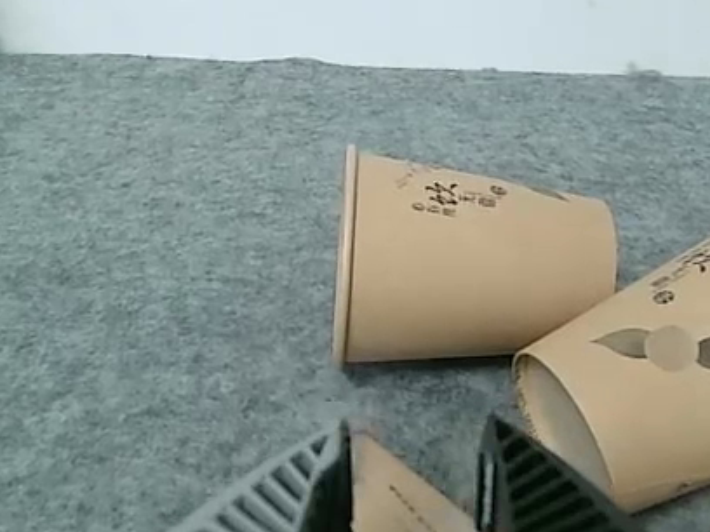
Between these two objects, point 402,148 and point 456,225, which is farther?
point 402,148

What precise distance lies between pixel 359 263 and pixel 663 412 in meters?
0.084

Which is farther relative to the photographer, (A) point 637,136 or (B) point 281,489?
(A) point 637,136

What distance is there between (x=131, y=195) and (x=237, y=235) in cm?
5.3

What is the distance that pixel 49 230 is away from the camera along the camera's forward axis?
29.9 cm

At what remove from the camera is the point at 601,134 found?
0.333m

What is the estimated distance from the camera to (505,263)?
0.214 metres

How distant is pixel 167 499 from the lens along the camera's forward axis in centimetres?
20.9

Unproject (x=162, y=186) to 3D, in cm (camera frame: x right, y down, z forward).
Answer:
(-7.5, -3.1, 31.7)

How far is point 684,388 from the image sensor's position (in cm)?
17.8

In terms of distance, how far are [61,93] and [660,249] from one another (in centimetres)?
27.9

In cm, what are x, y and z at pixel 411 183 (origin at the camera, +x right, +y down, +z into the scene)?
(1.5, -2.2, 21.5)

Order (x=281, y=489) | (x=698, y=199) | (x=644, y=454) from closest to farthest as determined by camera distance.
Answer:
(x=281, y=489) < (x=644, y=454) < (x=698, y=199)

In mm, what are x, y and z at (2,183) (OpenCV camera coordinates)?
(-140, -33, 327)

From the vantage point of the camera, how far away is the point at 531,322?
0.217 metres

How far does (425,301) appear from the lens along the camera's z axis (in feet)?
0.699

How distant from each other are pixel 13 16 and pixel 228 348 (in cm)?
27.2

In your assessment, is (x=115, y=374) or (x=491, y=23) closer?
(x=115, y=374)

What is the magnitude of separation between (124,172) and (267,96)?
0.080 meters

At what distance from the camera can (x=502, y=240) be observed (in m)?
0.214

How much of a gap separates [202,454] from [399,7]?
0.862ft

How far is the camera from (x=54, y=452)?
0.223 metres

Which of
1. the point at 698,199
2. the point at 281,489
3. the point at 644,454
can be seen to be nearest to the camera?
the point at 281,489
